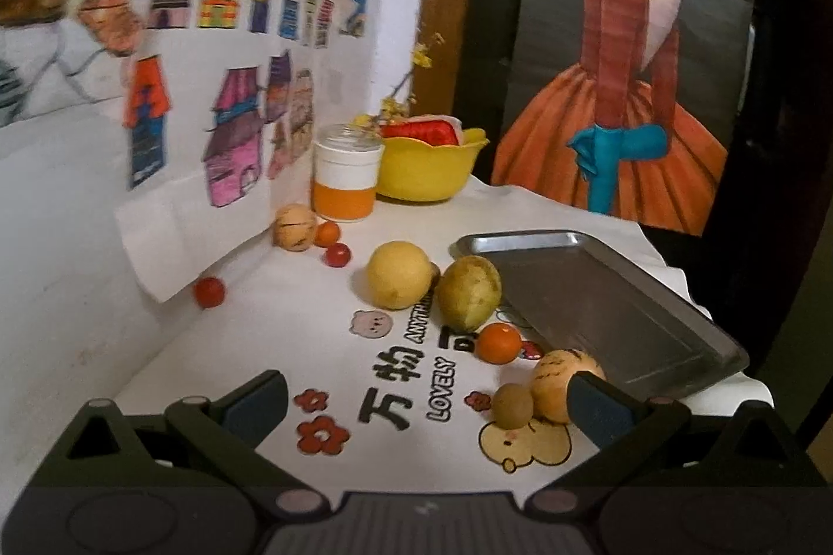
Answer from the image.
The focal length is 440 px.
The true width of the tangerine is 3.4cm.
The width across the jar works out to 8.1cm.
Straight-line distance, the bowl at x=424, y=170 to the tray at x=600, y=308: 29.6cm.
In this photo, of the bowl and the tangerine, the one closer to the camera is the tangerine.
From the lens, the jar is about 50.4cm away.
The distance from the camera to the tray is 42.0cm.
